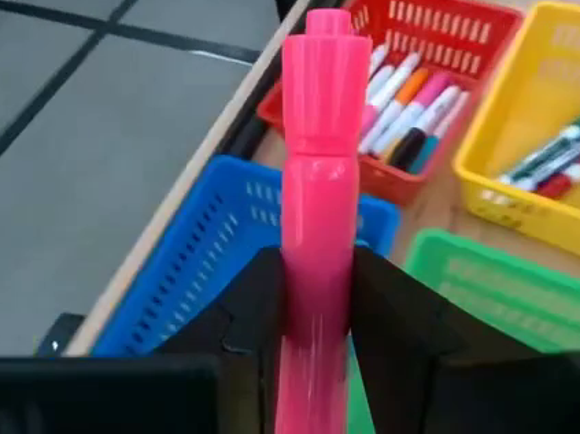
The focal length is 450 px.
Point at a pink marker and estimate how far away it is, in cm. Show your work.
Pixel: (324, 147)
Edges: (282, 219), (356, 223)
Apparent size = sqrt((356 - 282)**2 + (223 - 219)**2) = 74 px
True size ~ 1.6 cm
Depth = focal length * true size / apparent size = 450 * 1.6 / 74 = 9.7 cm
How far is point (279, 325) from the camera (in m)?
0.08
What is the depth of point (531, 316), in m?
0.22
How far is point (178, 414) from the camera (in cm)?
3.6
